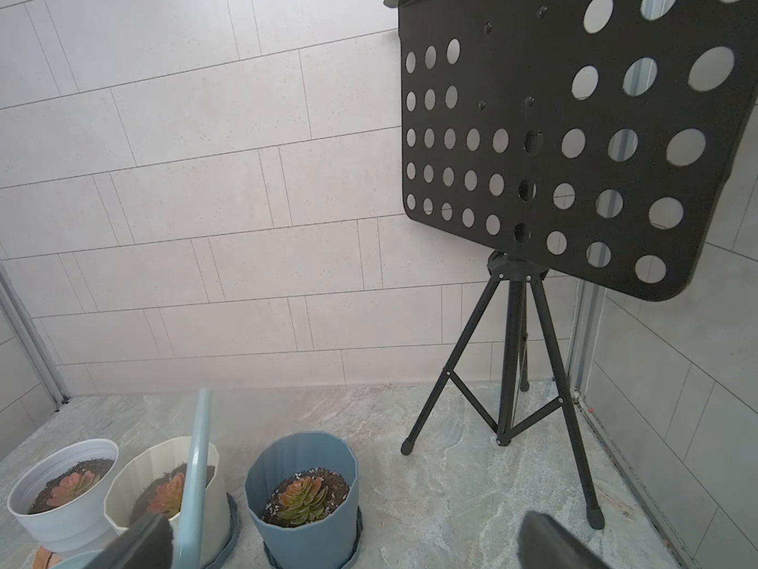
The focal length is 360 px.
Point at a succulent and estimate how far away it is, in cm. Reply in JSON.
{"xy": [302, 499], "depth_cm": 45.3}
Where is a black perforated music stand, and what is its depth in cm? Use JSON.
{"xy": [580, 181], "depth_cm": 33.1}
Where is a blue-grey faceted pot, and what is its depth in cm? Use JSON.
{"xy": [309, 549], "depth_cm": 40.5}
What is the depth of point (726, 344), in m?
0.408
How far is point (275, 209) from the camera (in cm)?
66.9
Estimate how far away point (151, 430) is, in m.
0.756
